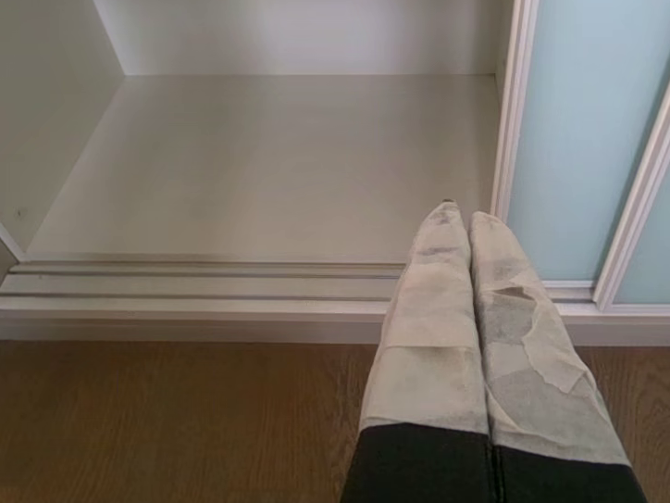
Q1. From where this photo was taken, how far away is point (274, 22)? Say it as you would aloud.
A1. One hundred twelve centimetres

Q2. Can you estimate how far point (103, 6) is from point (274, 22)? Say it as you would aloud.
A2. Thirty centimetres

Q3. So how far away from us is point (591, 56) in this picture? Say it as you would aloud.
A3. Fifty-four centimetres

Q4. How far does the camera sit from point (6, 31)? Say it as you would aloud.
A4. Ninety-three centimetres

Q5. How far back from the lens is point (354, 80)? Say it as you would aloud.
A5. One hundred fourteen centimetres

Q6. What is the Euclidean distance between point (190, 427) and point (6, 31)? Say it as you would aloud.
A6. Sixty-three centimetres

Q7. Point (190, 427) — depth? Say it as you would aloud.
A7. Eighty-two centimetres

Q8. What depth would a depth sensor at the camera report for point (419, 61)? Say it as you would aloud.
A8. One hundred thirteen centimetres

